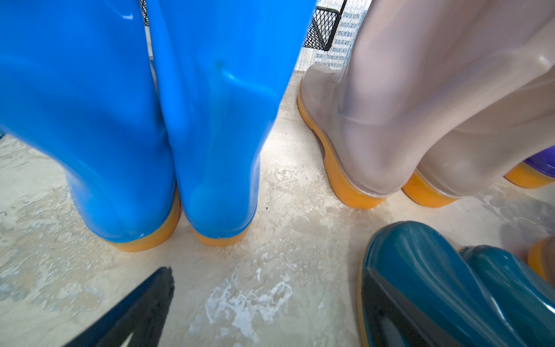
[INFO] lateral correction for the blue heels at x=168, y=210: left
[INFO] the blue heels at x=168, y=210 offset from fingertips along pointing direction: 0.06 m
